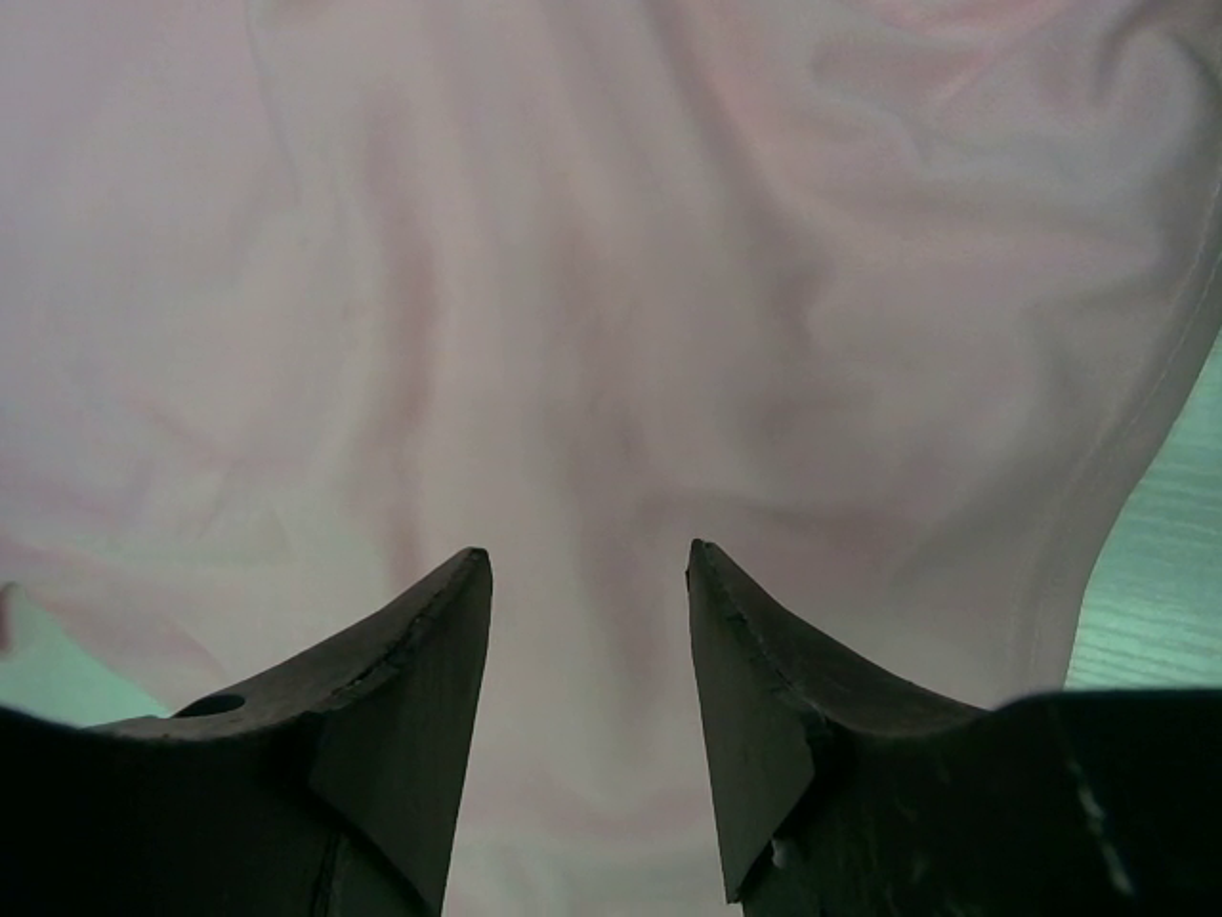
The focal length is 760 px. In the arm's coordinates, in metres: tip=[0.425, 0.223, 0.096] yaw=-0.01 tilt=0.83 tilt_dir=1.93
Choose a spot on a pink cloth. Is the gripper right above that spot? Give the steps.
Pink cloth: at (829, 287)
Spot straight below the gripper: (678, 510)
Gap right in the image ≈ 0.039 m
Gap up in the image ≈ 0.056 m
Image right, in the arm's axes = (cos(yaw), sin(yaw)) = (cos(-0.01), sin(-0.01)) = (1.000, -0.010)
Image up, in the arm's axes = (-sin(yaw), cos(yaw)) = (0.010, 1.000)
Move = gap right * image right + gap up * image up = 0.039 * (1.000, -0.010) + 0.056 * (0.010, 1.000) = (0.040, 0.056) m
Goal = tip + move = (0.425, 0.223) + (0.040, 0.056) = (0.465, 0.279) m
Distance to move = sqrt(0.040^2 + 0.056^2) = 0.069 m
Lined up (within 0.02 m)? 0.069 >= 0.02, so no
